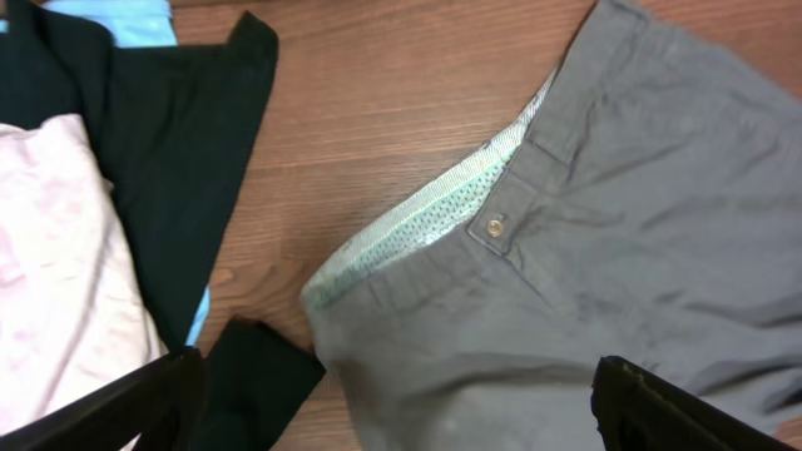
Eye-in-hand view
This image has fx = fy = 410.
Relative to my fingers, the grey cloth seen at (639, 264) is on my right.
To be level with the grey cloth, the gripper must still advance 257 mm.
